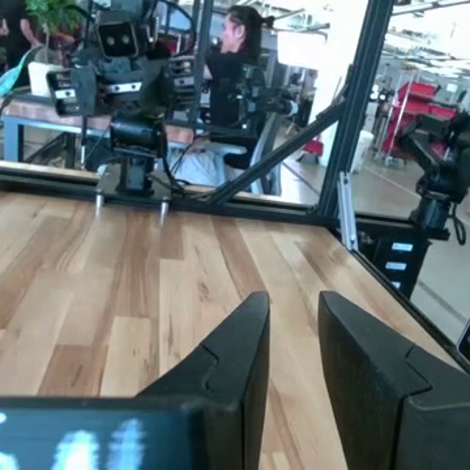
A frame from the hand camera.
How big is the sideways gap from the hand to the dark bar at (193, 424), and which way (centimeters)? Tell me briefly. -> Measured left/right from the fingertips, the dark bar at (193, 424) sits 1.5cm left.
